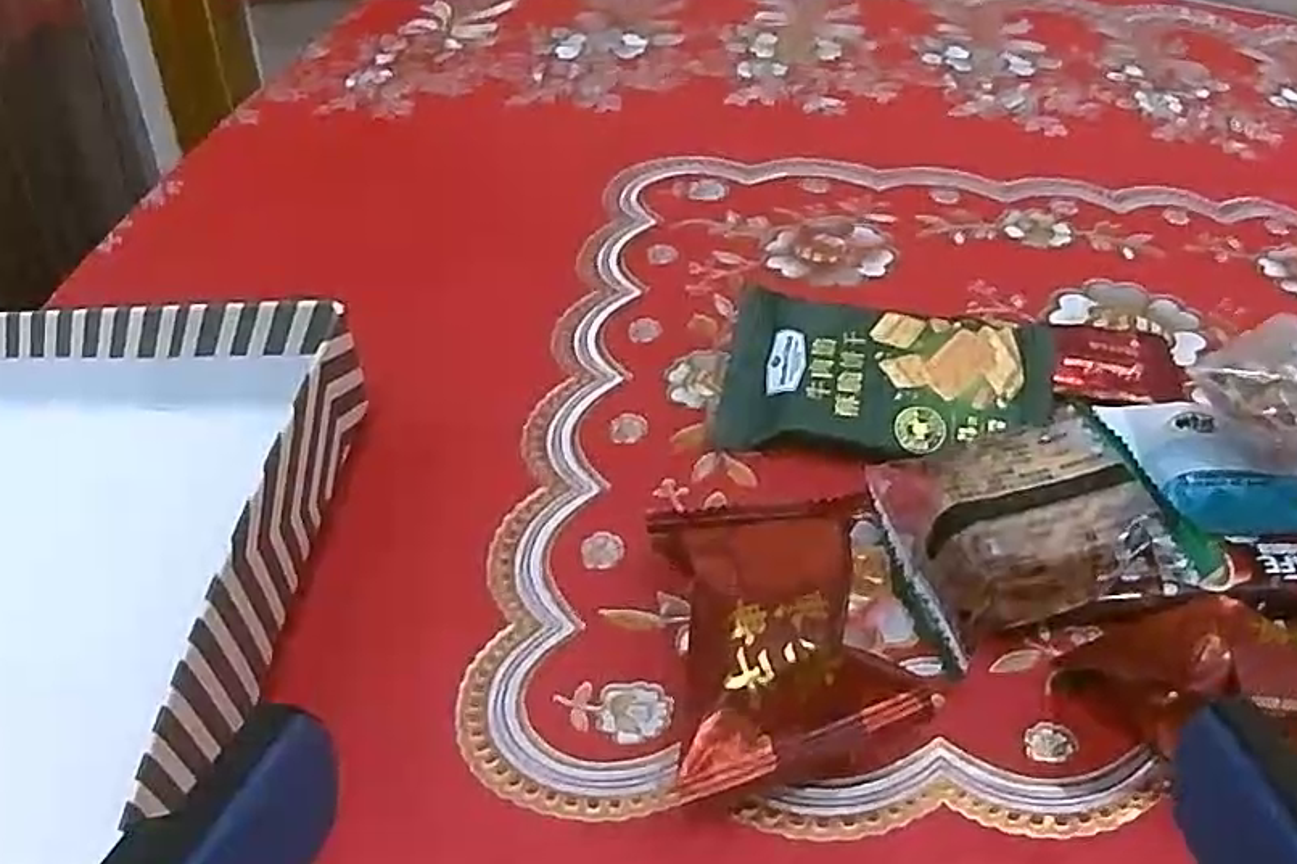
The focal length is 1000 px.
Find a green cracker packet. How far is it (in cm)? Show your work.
Position in the image: (893, 385)
Edge pixels: (726, 367), (1051, 386)
Span in the image = √((1051 − 726)² + (386 − 367)²) = 326 px
True span ≈ 9.5 cm
Depth = focal length × true span / span in the image = 1000 × 9.5 / 326 = 29.1 cm
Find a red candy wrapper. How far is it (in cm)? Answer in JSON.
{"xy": [786, 703], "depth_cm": 18.8}
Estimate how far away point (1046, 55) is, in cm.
50.9
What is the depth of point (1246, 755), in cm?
9.1
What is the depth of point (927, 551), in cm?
22.9
